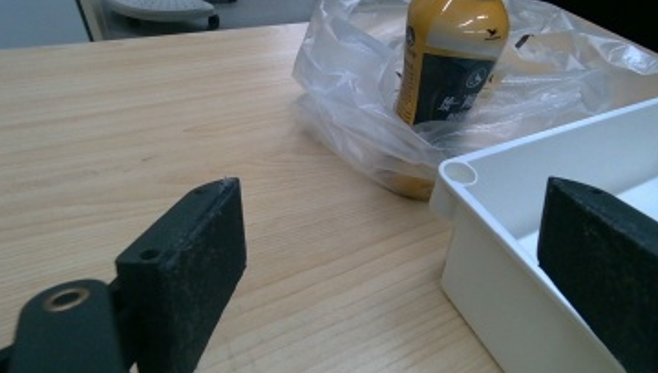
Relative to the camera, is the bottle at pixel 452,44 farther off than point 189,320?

yes

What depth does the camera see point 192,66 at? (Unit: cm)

Point 192,66 sits about 39.9 centimetres away.

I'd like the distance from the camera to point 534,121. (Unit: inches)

Looks like 8.6 inches.

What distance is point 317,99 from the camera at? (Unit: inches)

The depth is 10.1 inches.

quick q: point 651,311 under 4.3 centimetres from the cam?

no

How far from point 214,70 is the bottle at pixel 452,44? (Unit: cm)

Approximately 26.6 centimetres.

